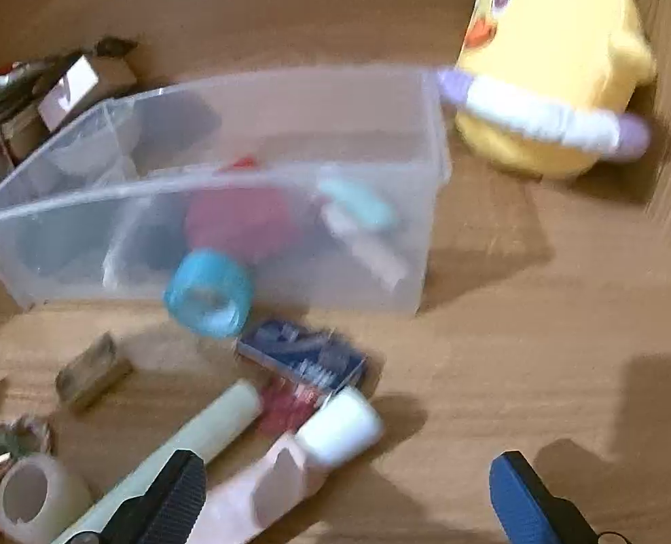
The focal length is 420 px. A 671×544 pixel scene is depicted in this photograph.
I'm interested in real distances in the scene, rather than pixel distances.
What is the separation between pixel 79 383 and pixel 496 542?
0.604 ft

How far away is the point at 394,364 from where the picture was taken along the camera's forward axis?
16.8cm

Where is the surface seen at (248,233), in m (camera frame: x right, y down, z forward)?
(-0.035, -0.016, 0.167)

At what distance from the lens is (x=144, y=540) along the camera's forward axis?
0.063 m

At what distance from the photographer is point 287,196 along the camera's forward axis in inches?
5.96

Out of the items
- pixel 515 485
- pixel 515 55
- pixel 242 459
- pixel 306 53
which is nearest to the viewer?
pixel 515 485

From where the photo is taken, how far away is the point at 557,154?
221 millimetres

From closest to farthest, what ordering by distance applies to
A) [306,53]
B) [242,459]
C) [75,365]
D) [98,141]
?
[242,459]
[75,365]
[98,141]
[306,53]

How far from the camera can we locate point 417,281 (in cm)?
17.5

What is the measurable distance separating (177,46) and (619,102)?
0.363m

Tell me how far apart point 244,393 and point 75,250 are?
0.394 ft

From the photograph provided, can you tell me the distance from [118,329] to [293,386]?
0.363 ft

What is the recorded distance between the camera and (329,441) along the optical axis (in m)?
0.126

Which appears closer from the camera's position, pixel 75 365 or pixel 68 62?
pixel 75 365

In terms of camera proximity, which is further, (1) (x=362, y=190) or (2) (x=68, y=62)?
(2) (x=68, y=62)

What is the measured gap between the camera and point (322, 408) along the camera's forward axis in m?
0.136

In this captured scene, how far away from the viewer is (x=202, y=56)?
0.349 metres

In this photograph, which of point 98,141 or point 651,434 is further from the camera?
point 98,141

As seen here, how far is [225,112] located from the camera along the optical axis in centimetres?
28.9

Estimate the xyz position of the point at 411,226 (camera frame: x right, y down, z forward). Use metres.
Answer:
(0.028, -0.017, 0.154)

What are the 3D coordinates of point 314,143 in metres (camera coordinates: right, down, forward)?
(-0.015, -0.096, 0.302)

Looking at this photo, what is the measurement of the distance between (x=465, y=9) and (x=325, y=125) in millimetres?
176

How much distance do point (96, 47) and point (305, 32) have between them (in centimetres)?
18.6
